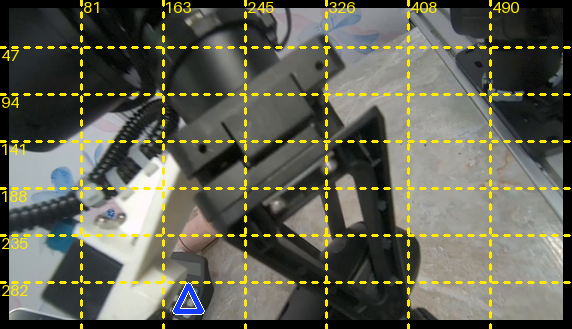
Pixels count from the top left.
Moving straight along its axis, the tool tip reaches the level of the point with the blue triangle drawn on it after 19.1 cm.
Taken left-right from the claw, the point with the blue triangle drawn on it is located 15.5 cm to the left.
